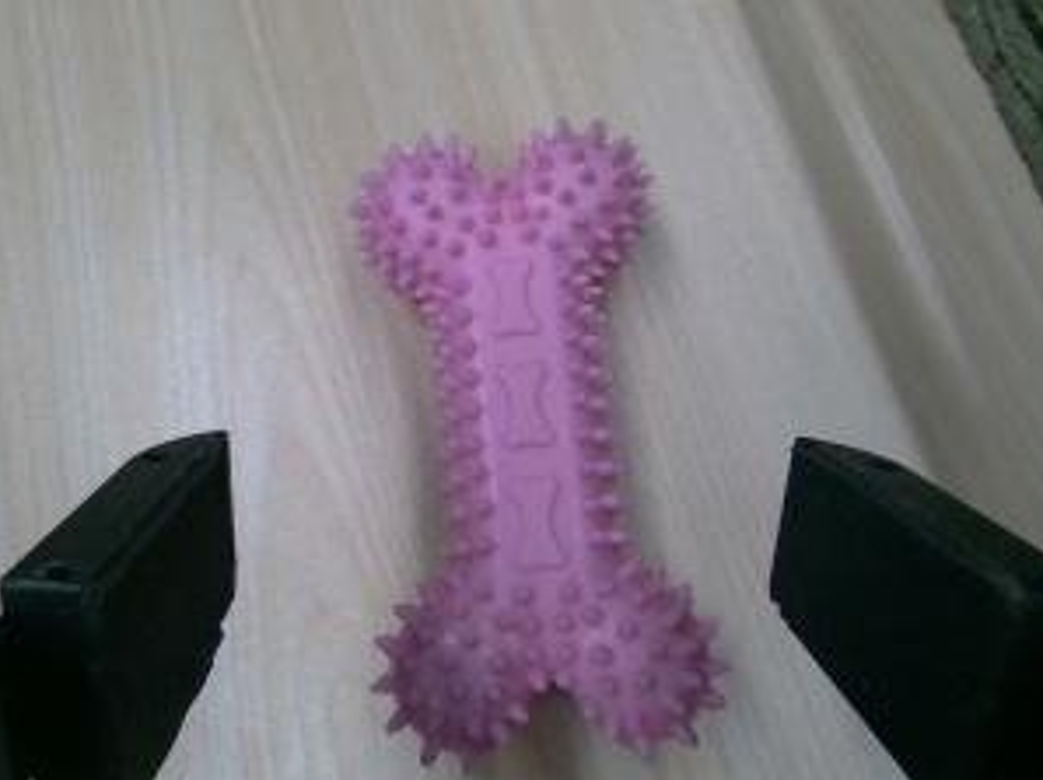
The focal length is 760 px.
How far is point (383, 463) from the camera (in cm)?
16.1
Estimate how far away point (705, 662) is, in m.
0.121
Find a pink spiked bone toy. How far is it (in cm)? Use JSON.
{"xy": [547, 613], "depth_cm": 12.3}
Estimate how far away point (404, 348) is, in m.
0.167
